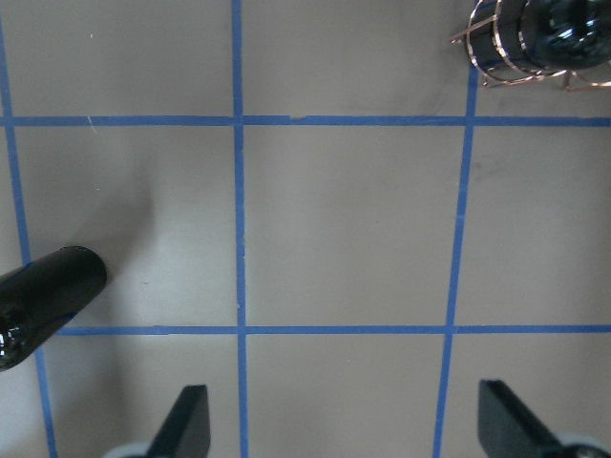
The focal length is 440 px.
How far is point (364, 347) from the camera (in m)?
0.529
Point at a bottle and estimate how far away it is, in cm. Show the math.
Location: (43, 293)
Endpoints: (13, 271), (60, 326)
Size in pixels = sqrt((60 - 13)^2 + (326 - 271)^2) = 72 px
Actual size ≈ 6.5 cm
Depth = focal length * actual size / size in pixels = 440 * 6.5 / 72 = 39.7 cm
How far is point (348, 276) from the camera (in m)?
0.508
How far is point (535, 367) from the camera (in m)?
0.539
